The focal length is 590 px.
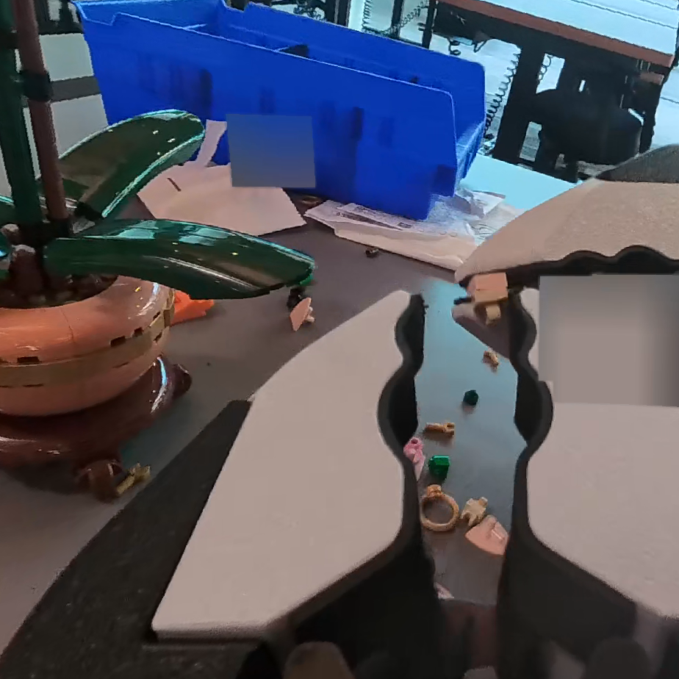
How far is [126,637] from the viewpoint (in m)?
0.069

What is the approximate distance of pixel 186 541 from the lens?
7.8 cm

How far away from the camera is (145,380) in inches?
10.39

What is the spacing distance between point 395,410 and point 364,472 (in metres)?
0.016

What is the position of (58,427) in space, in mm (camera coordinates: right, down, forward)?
(-96, 32, 240)

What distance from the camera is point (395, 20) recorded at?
14.964 feet

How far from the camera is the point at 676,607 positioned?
0.189ft

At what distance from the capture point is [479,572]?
8.81 inches

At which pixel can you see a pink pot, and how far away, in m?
(29,342), 0.208 m

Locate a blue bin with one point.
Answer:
[295,106]

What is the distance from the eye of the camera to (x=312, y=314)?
0.360 m

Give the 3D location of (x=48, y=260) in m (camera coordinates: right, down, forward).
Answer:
(-0.084, -0.024, 0.205)

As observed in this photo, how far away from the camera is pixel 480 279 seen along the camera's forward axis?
0.142 metres
